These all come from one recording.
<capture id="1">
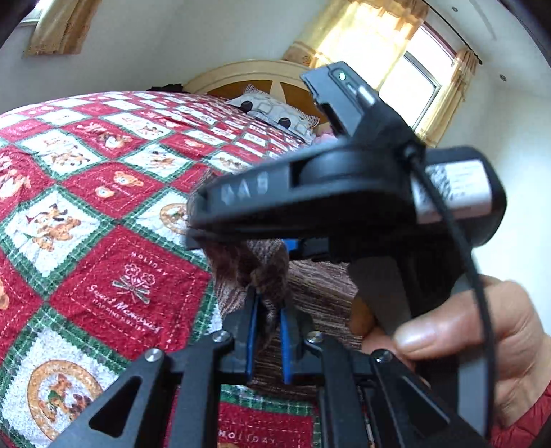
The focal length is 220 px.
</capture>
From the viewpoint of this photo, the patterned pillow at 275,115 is 1302 mm away.
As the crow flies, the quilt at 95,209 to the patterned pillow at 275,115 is 1351 mm.
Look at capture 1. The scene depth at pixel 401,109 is 1541 mm.
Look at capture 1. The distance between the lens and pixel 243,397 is 101 mm.
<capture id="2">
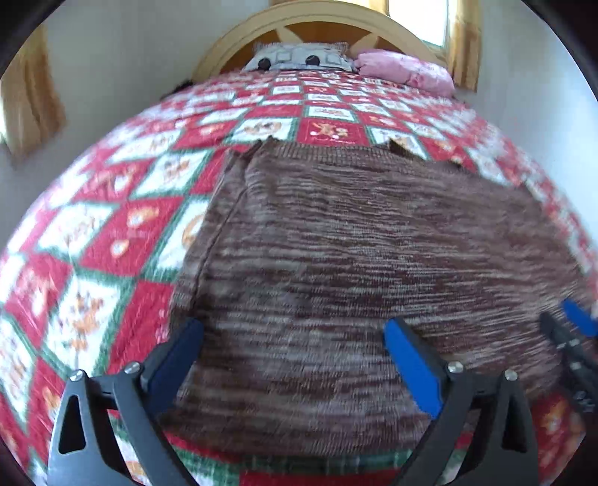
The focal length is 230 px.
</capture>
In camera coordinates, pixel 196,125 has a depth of 328 mm.
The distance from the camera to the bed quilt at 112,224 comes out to 180 mm.
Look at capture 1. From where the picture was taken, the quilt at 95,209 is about 149 mm away.
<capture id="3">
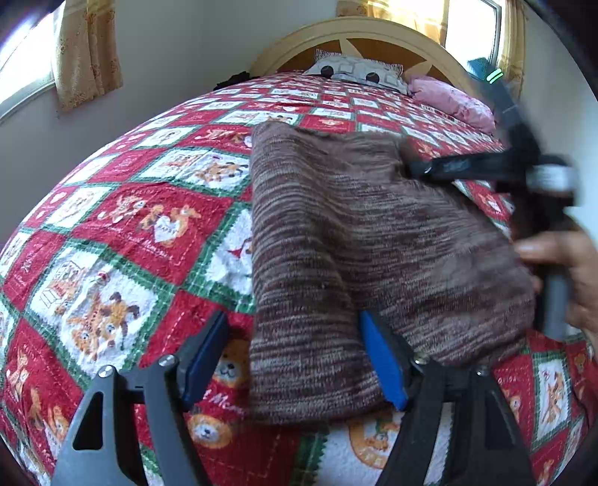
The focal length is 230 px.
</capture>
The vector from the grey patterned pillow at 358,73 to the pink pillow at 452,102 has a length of 577 mm.
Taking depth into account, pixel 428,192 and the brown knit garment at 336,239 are 119 mm apart.
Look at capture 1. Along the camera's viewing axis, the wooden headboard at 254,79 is 1436 mm out.
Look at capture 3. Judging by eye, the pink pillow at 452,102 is 837 mm from the camera.
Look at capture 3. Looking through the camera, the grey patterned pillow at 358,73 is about 979 mm away.
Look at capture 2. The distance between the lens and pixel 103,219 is 186 mm.
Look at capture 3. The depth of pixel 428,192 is 172 mm.
